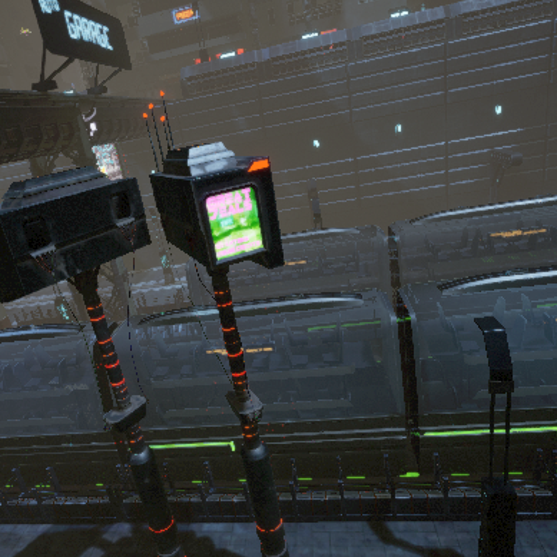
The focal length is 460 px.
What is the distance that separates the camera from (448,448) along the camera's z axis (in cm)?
1251

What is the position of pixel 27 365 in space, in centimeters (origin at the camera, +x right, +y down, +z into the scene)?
(-847, 296, 1437)

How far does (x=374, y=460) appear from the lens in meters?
12.8

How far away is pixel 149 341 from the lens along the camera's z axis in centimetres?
2278

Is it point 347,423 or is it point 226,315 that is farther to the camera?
point 347,423

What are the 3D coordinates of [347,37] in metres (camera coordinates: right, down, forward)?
(4.25, -15.68, 31.66)

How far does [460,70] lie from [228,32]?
19.6 metres

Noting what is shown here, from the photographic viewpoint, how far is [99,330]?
26.2 feet

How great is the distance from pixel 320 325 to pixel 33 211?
45.0 feet

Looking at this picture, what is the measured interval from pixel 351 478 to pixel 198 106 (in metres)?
27.2

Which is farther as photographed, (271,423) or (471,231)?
(471,231)

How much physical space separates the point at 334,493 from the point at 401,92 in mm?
27609

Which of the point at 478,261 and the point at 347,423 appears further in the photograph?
the point at 478,261

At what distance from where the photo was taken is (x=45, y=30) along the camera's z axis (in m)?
13.8

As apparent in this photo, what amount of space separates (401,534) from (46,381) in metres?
11.4

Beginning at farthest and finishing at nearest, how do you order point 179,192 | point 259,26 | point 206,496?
point 259,26 → point 206,496 → point 179,192

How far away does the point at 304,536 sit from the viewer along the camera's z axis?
37.3 ft

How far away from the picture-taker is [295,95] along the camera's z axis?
106ft

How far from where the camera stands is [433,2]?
43151 mm

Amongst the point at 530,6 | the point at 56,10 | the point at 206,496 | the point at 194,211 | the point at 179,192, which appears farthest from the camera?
the point at 530,6

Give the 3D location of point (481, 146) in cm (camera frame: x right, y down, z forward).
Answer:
(1326, -867, 3303)

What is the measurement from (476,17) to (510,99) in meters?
5.49

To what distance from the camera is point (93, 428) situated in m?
14.4
